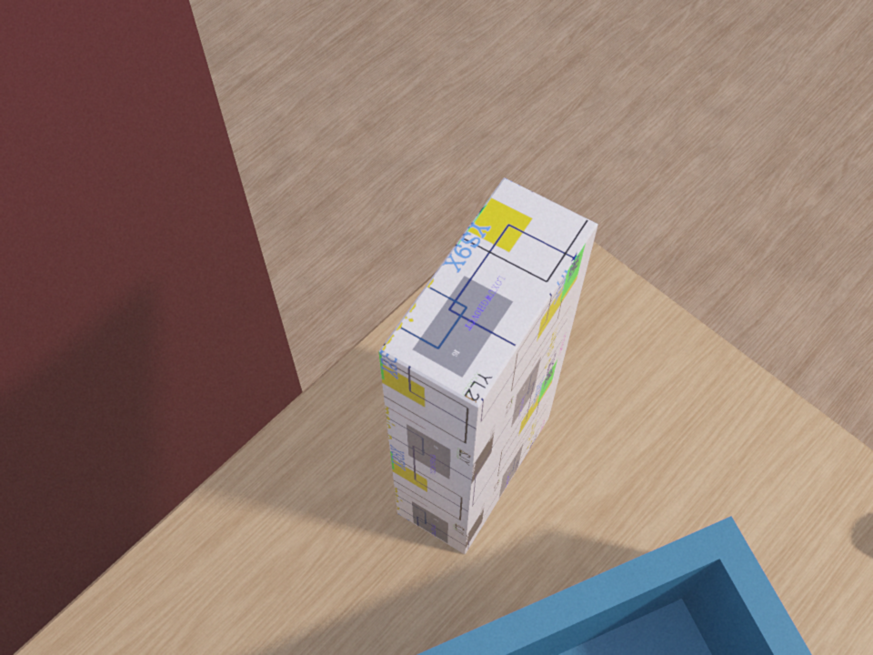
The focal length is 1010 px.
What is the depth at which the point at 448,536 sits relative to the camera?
47.6 centimetres

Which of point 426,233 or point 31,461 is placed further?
point 426,233

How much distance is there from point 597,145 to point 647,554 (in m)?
1.372

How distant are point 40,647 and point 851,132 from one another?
161.5cm

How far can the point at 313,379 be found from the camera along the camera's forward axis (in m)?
1.506

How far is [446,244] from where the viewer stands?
1617 millimetres

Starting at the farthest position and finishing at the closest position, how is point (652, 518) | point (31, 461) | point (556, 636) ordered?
1. point (31, 461)
2. point (652, 518)
3. point (556, 636)

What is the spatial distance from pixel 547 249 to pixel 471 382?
0.058 m

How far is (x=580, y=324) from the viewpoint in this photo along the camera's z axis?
0.546 m

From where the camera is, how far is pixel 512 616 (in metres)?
0.400

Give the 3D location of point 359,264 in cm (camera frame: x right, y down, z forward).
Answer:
(-12.2, -10.1, 160.0)

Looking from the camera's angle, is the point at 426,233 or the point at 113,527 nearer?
the point at 113,527

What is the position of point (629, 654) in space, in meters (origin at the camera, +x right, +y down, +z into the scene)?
(0.089, 0.150, 0.463)

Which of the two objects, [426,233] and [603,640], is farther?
[426,233]

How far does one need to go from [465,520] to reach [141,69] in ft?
1.702

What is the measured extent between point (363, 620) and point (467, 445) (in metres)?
0.154

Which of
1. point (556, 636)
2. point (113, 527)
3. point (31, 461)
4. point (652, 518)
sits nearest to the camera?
point (556, 636)

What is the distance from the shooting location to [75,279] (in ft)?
2.945

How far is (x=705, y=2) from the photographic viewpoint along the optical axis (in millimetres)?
1863

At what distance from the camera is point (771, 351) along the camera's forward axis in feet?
5.011

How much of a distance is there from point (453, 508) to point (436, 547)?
0.061m

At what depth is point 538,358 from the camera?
0.391m

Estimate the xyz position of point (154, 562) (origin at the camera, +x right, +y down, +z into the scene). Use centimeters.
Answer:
(-13.6, 11.3, 48.5)
